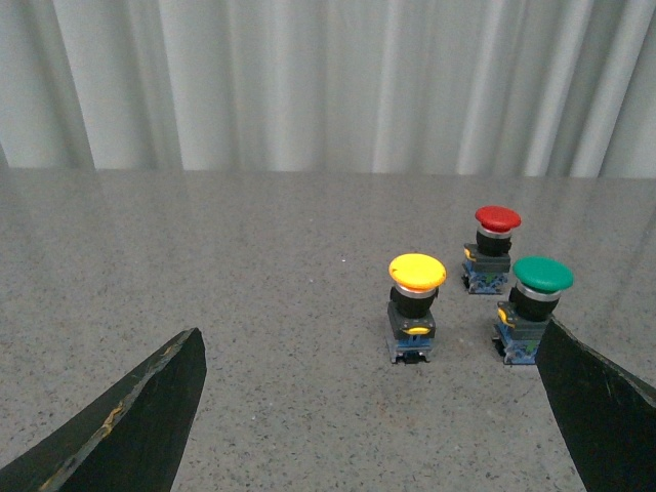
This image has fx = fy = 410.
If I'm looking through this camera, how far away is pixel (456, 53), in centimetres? 61.7
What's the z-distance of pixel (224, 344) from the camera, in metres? 0.321
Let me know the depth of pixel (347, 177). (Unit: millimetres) 676
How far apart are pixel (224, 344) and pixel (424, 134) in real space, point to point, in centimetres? 50.7
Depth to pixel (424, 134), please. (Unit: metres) 0.678
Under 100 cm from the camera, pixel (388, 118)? Yes
